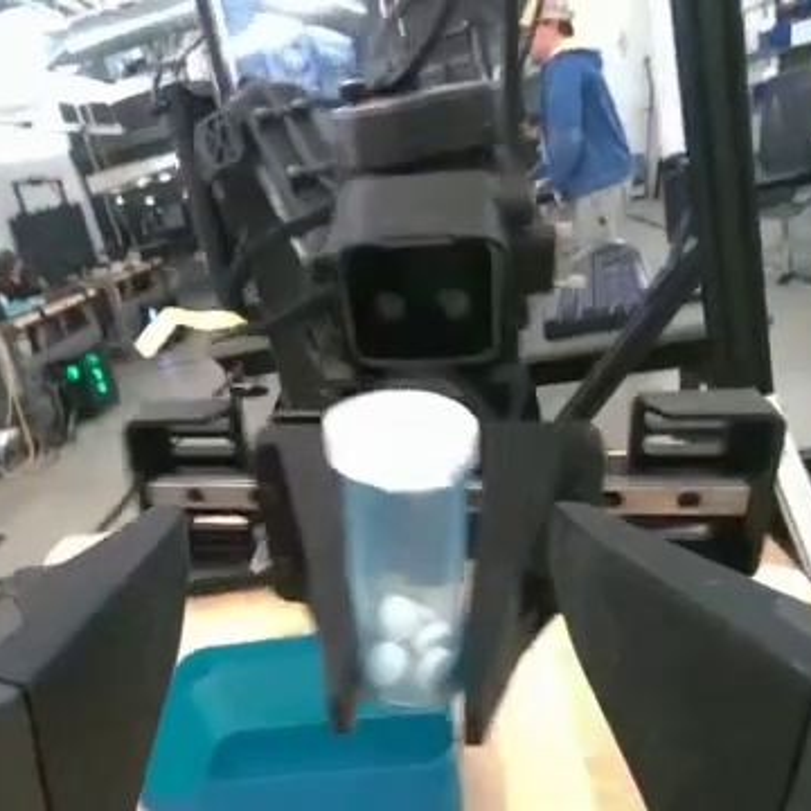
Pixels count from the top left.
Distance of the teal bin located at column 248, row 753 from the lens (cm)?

Its depth is about 48.5 cm.

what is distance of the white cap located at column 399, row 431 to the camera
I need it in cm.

It's about 13.4 cm away.

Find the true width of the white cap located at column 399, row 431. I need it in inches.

Roughly 1.1 in.

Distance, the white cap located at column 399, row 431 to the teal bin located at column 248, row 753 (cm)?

Around 42.1 cm, point to point.

